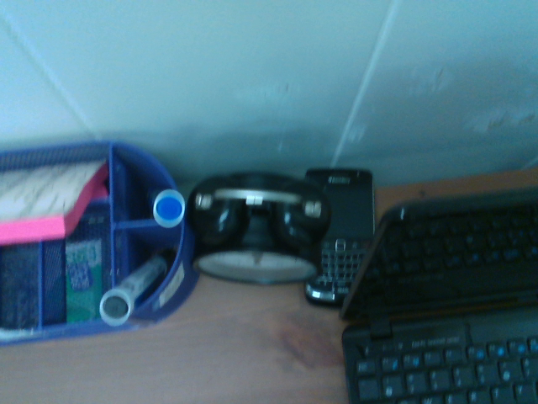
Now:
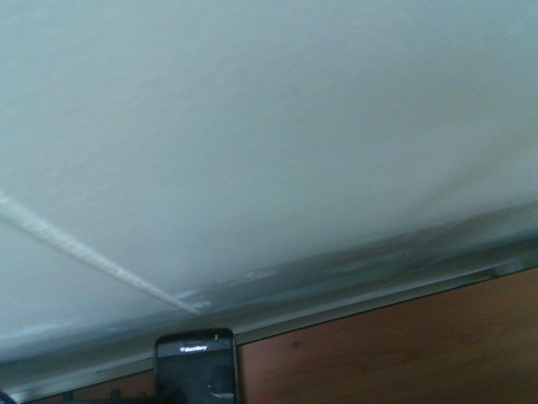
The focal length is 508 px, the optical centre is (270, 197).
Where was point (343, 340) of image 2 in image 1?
[466, 194]
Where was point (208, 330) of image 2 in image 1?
[350, 169]
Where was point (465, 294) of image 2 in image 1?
out of view
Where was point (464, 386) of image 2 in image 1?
out of view
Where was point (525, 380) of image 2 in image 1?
out of view
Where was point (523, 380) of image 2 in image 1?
out of view
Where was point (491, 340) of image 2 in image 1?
out of view
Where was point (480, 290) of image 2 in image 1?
out of view
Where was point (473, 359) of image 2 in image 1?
out of view
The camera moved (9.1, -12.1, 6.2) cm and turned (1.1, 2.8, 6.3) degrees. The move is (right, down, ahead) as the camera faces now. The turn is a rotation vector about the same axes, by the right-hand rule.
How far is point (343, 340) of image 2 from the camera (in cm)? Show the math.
In image 1: (466, 194)
Lens distortion: small
Without the rotation = (466, 194) rotated by (-1.1, -2.8, -6.3) degrees = (437, 184)
Parallax in y = 184 − 340 = -156 px
Pixels from centre = 184 − 197 = -13 px
Depth = (focal length × move down − pixels from centre × move ahead) ÷ parallax = (508 × (-12.1) − (-13) × 6.2) ÷ (-156) = (-6146.8 − (-80.6)) ÷ (-156) = -6066.2 ÷ (-156) = 38.9 cm
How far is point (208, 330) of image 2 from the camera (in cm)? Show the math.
In image 1: (350, 169)
Lens distortion: small
Without the rotation = (350, 169) rotated by (-1.1, -2.8, -6.3) degrees = (322, 172)
Parallax in y = 172 − 330 = -158 px
Pixels from centre = 172 − 197 = -25 px
Depth = (focal length × move down − pixels from centre × move ahead) ÷ parallax = (508 × (-12.1) − (-25) × 6.2) ÷ (-158) = (-6146.8 − (-155)) ÷ (-158) = -5991.8 ÷ (-158) = 37.9 cm
